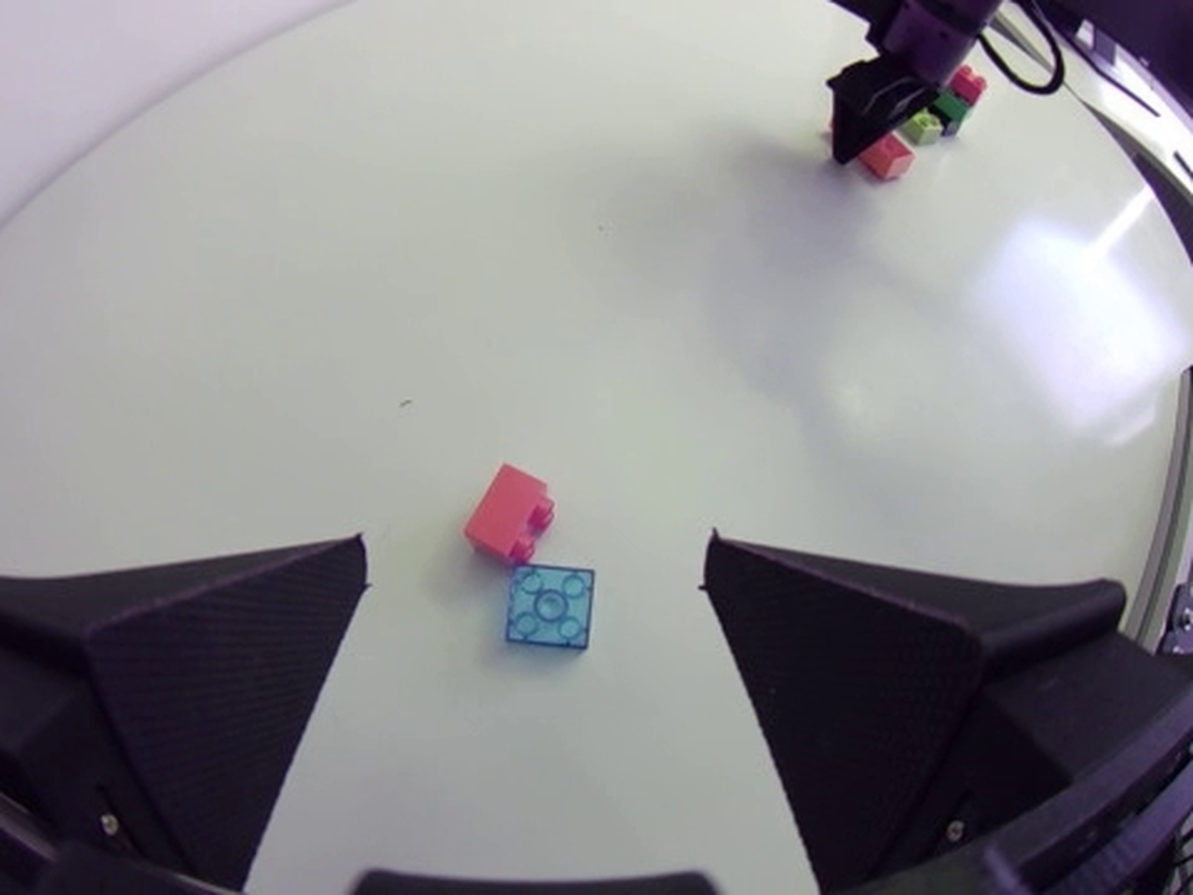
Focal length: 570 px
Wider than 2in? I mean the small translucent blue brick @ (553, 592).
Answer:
No
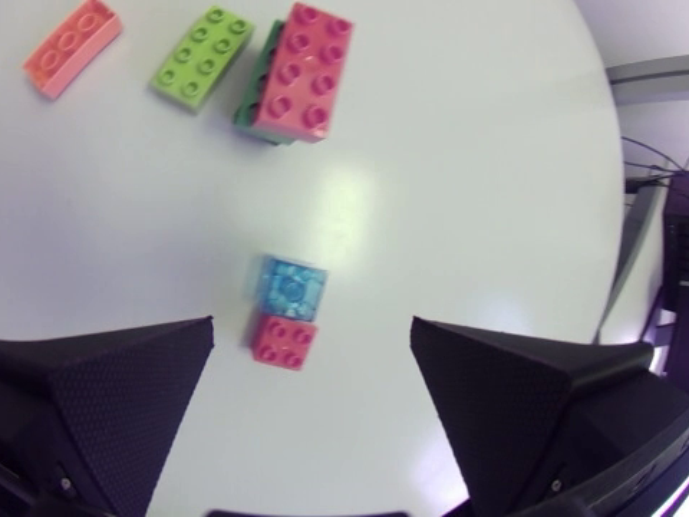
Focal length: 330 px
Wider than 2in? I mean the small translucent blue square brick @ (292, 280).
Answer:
No
